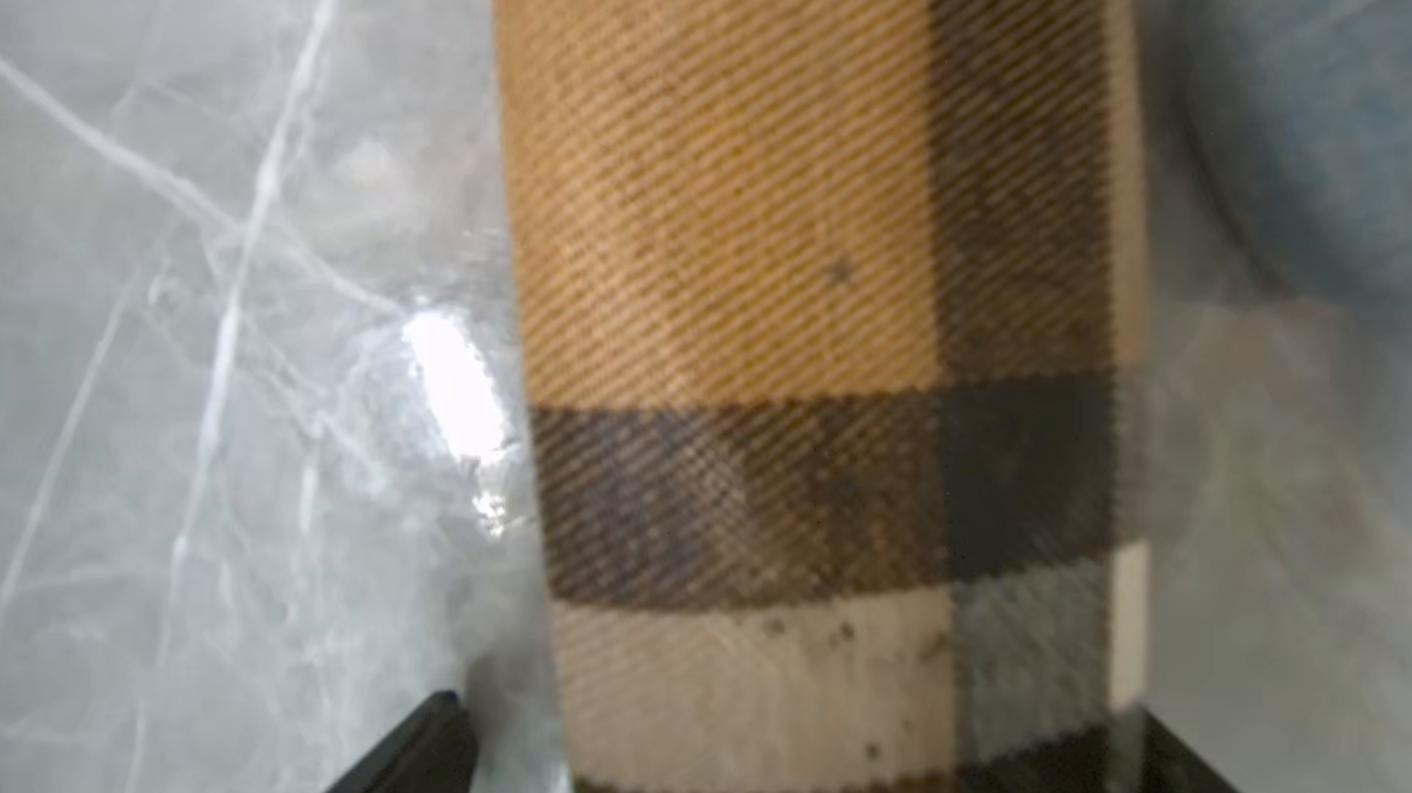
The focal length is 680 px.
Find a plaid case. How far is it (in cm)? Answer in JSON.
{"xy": [816, 49], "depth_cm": 6.0}
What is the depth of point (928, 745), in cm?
6.7
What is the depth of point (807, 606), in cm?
6.4
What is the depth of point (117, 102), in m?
0.090
